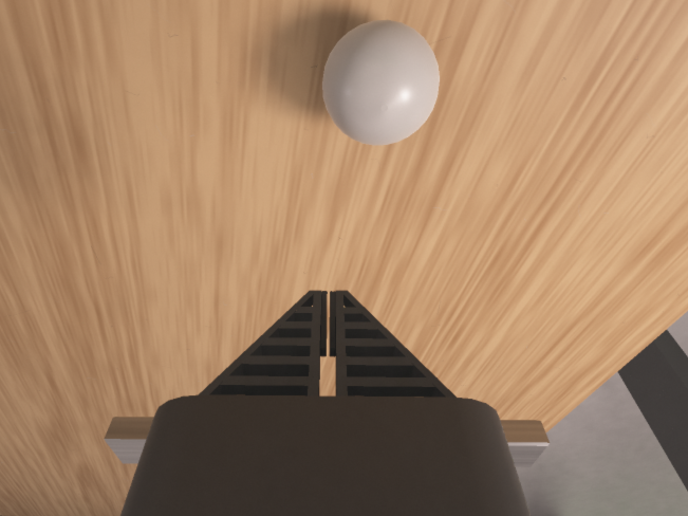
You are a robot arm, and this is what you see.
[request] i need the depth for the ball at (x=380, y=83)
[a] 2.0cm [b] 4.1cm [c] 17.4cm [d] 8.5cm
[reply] [c]
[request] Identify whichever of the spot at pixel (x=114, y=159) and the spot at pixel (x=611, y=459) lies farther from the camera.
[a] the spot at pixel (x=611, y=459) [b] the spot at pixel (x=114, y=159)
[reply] [a]
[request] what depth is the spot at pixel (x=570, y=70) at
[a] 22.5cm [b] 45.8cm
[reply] [a]
